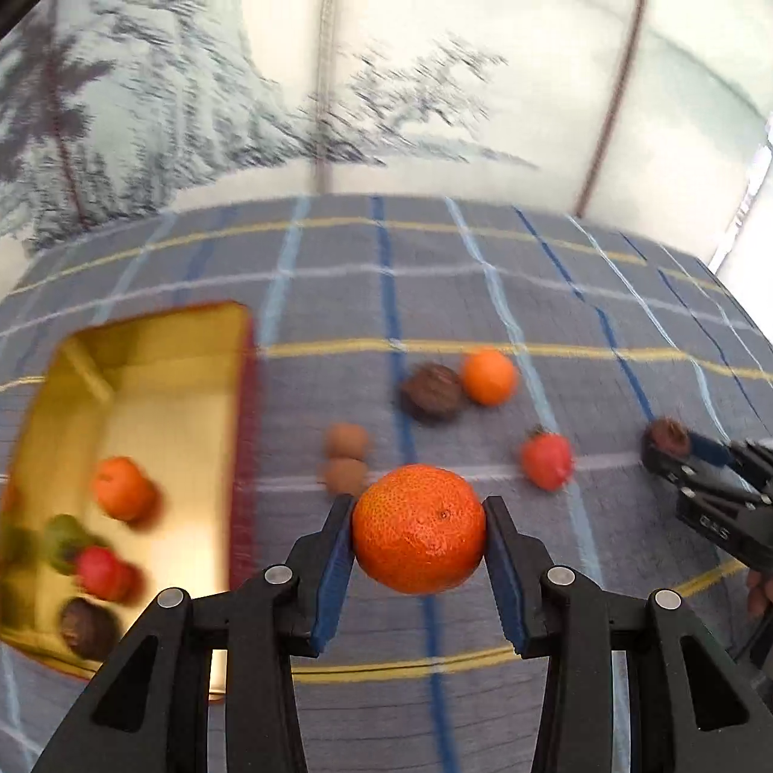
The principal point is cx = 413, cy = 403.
(1) Give the 3D coordinates of the tangerine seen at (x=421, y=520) relative to the camera origin, in cm, with the axis convention x right, y down, z forward.
Solution: (0.1, 3.0, 9.5)
